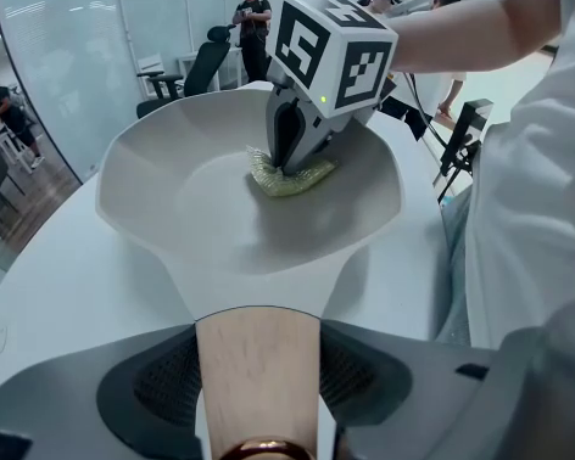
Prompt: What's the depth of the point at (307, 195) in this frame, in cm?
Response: 25.1 centimetres

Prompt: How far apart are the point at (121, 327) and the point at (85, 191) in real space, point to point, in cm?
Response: 25.9 centimetres

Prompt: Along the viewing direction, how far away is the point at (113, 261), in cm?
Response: 15.8 centimetres

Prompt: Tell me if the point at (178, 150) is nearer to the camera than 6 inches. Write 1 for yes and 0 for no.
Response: 0

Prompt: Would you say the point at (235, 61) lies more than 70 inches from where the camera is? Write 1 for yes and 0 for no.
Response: 1

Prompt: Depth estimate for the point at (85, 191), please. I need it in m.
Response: 0.199 metres

